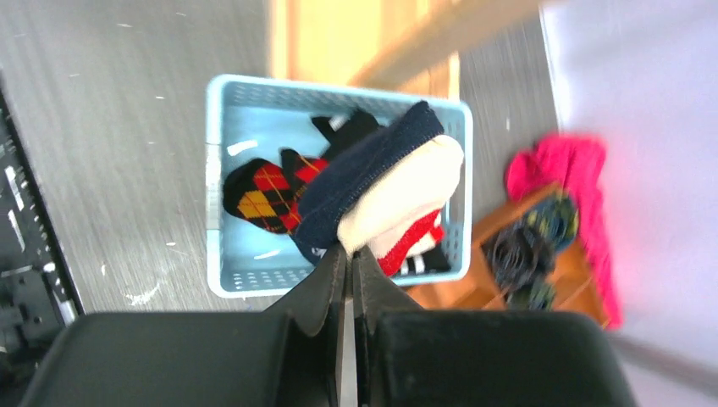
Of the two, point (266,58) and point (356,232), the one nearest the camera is point (356,232).
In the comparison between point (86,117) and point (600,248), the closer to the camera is point (86,117).
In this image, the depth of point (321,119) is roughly 437 mm.
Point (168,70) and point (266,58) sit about 108 mm from each other.
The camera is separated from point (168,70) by 395 mm.
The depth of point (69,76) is 363 mm.
